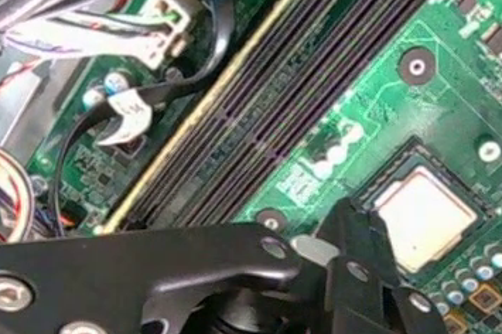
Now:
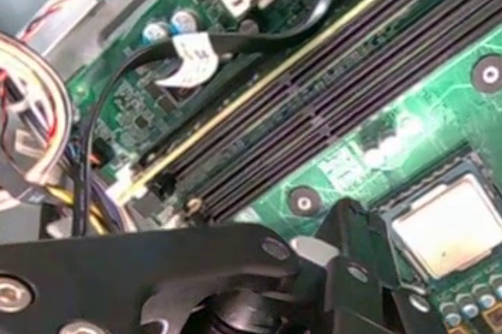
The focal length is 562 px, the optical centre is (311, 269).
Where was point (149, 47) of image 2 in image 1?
[89, 112]
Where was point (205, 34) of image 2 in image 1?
[134, 90]
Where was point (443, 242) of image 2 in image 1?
[411, 236]
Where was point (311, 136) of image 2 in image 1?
[259, 160]
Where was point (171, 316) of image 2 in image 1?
on the gripper
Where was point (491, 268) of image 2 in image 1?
[468, 251]
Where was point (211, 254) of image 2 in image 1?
on the gripper
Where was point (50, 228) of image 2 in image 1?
hidden
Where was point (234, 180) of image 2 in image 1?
[198, 215]
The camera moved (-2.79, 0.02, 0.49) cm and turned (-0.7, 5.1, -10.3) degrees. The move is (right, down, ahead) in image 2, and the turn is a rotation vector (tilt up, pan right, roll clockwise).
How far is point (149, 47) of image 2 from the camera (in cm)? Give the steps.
Same point in image 1: (89, 112)
Lens distortion: small
With the camera's turn undone = (89, 112) rotated by (0.7, -5.1, 10.3) degrees = (62, 55)
Shift in x = 62 - 149 = -87 px
Pixels from centre = 62 - 311 = -249 px
Depth = (focal length * move right - pixels from centre * move ahead) / shift = (562 * (-2.79) - (-249) * 0.49) / (-87) = (-1567.98 - (-122.01)) / (-87) = -1445.97 / (-87) = 16.6 cm
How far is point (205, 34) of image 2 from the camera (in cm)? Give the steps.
Same point in image 1: (134, 90)
Lens distortion: small
With the camera's turn undone = (134, 90) rotated by (0.7, -5.1, 10.3) degrees = (114, 42)
Shift in x = 114 - 205 = -91 px
Pixels from centre = 114 - 311 = -197 px
Depth = (focal length * move right - pixels from centre * move ahead) / shift = (562 * (-2.79) - (-197) * 0.49) / (-91) = (-1567.98 - (-96.53)) / (-91) = -1471.45 / (-91) = 16.2 cm
